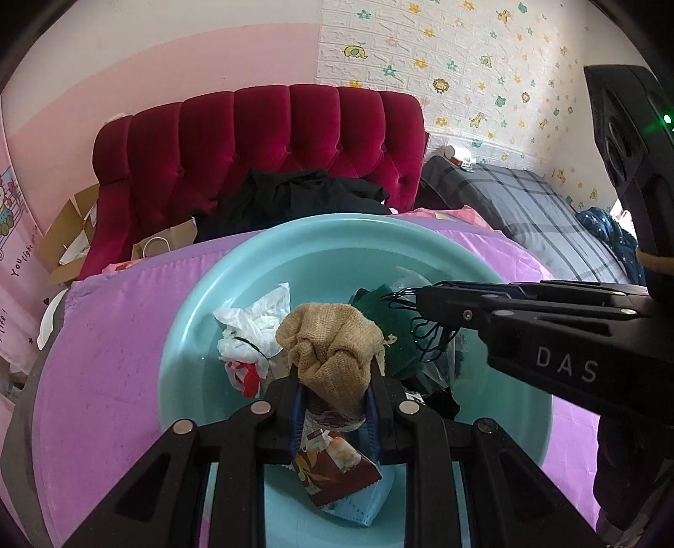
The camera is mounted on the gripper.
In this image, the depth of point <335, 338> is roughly 103 millimetres.
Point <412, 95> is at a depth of 848 millimetres.
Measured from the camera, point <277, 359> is 161 millimetres away.
